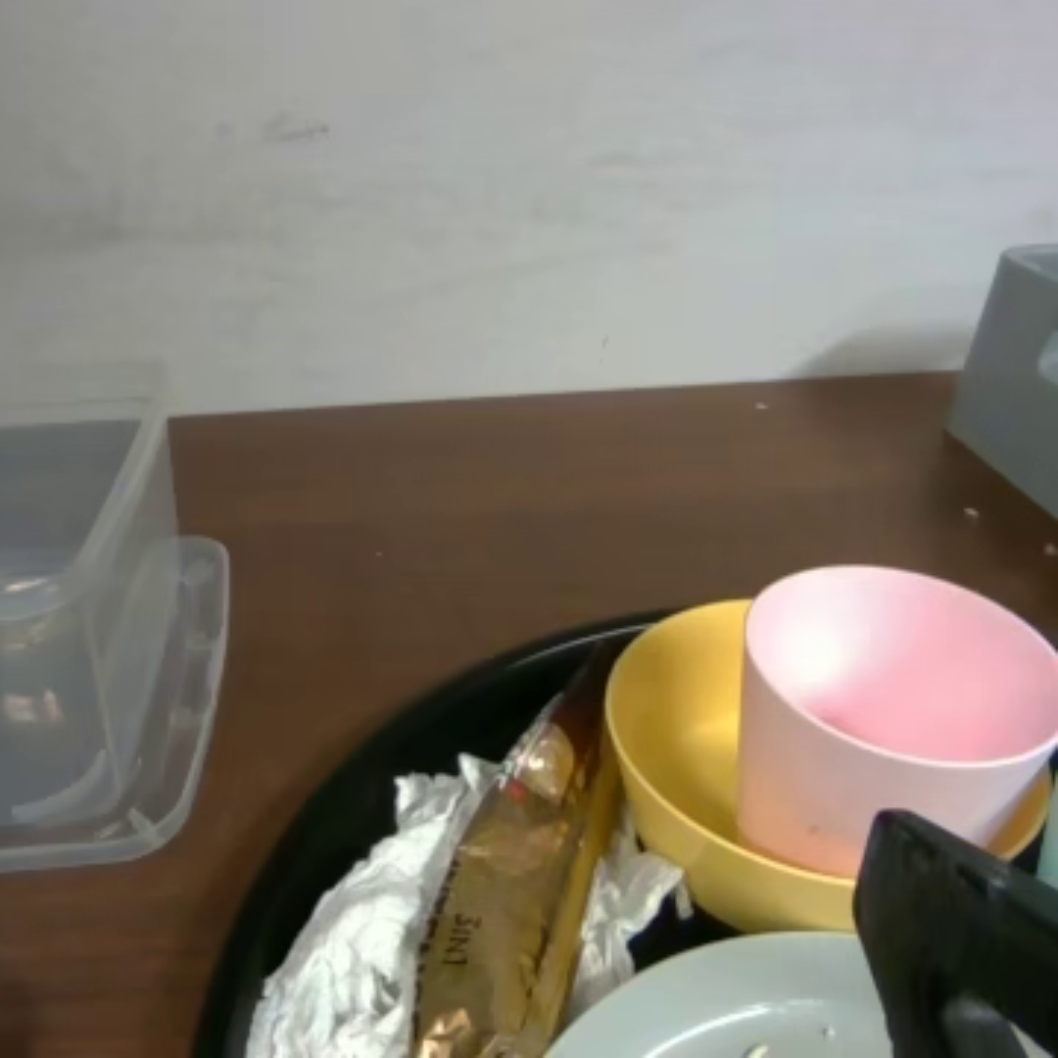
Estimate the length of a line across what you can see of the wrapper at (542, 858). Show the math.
Real size ≈ 3.9 cm
Edges: (461, 836), (594, 873)
Size in the image = √((594 − 461)² + (873 − 836)²) = 138 px
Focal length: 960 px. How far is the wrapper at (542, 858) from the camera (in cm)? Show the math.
Depth = focal length × real size / size in the image = 960 × 3.9 / 138 = 27.1 cm
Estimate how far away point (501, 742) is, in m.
0.346
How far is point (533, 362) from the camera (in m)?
0.620
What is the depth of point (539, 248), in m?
0.583
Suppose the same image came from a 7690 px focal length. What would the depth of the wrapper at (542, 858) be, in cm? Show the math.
Depth = focal length × real size / size in the image = 7690 × 3.9 / 138 = 217.3 cm
